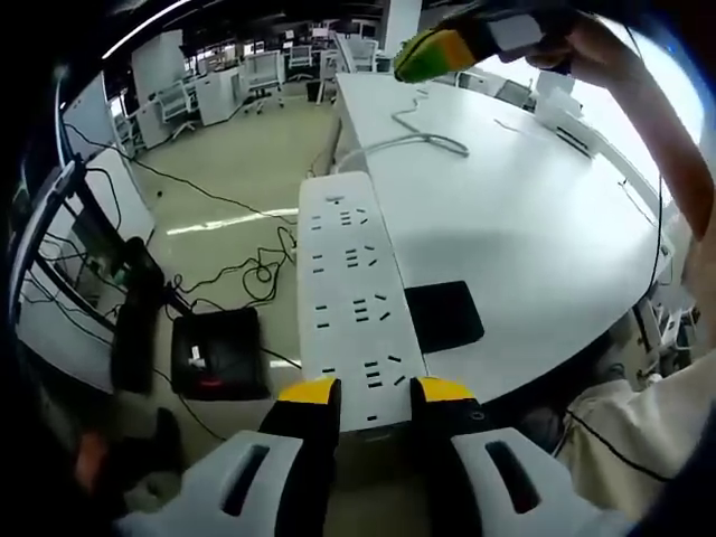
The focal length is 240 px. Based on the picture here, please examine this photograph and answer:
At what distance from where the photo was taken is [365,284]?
0.525ft

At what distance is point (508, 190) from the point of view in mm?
283

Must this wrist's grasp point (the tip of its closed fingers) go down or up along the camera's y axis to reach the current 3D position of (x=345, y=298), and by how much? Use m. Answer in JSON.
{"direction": "up", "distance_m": 0.032}

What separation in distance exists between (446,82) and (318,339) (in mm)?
3628

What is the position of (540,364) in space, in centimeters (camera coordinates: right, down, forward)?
(13.9, 7.7, 14.5)

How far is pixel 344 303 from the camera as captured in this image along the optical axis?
0.152 metres

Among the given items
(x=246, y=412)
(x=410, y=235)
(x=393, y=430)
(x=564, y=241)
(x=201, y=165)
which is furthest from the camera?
(x=201, y=165)

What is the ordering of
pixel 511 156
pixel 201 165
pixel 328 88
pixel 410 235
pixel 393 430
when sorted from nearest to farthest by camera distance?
pixel 393 430
pixel 410 235
pixel 511 156
pixel 201 165
pixel 328 88

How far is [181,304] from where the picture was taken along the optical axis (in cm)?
58.9

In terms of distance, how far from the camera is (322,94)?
2589 millimetres

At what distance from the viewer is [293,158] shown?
64.81 inches

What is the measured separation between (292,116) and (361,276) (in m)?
2.934

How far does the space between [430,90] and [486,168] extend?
0.634m

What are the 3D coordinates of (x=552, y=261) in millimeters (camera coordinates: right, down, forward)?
(207, -11, 212)

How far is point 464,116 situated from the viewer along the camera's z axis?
492 mm

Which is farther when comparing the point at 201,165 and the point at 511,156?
the point at 201,165

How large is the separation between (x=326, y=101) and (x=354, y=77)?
2.667m

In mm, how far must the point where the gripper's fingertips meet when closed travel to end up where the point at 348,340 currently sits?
20

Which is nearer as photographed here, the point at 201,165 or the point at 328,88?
the point at 201,165

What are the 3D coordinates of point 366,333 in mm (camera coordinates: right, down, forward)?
(-3, 39, 140)

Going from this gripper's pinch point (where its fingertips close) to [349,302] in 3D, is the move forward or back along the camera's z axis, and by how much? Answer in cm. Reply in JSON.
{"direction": "forward", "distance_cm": 2.8}

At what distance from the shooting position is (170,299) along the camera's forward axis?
526mm

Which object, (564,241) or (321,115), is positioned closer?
(564,241)

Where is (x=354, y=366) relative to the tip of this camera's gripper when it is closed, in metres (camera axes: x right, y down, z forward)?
(-0.008, 0.006, 0.005)

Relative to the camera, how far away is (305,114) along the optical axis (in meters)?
2.307

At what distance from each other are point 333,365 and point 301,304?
0.153 ft

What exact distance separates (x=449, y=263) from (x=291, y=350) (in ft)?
2.688
